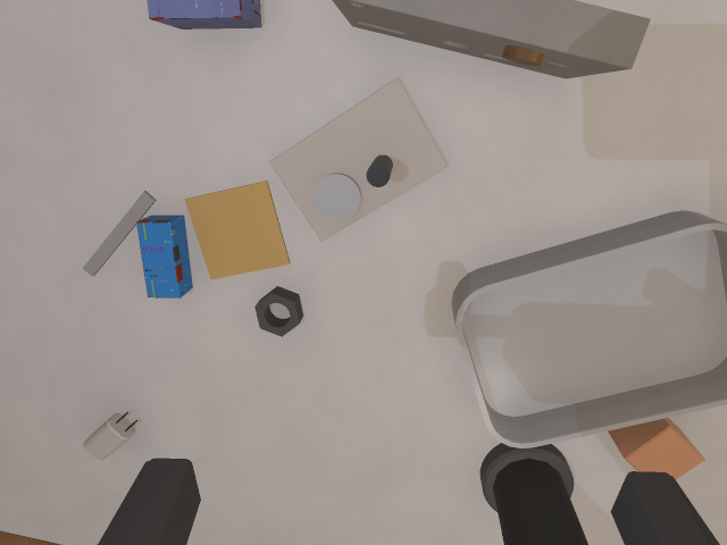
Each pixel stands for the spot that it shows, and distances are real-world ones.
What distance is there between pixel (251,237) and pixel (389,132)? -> 16 cm
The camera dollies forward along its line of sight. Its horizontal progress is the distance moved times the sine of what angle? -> 19°
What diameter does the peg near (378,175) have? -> 2 cm
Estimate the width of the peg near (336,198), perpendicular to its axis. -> 4 cm
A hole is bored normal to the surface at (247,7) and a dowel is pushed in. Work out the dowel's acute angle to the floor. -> 0°
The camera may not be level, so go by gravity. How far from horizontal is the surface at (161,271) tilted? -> 0°
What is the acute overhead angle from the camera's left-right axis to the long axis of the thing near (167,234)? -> 89°
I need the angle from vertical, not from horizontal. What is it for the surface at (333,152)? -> 90°
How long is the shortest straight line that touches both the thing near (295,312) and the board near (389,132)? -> 6 cm
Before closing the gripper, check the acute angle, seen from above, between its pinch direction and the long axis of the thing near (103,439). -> 43°
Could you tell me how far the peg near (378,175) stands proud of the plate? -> 6 cm
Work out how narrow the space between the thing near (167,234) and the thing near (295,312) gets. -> 7 cm
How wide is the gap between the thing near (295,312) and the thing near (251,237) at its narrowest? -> 2 cm
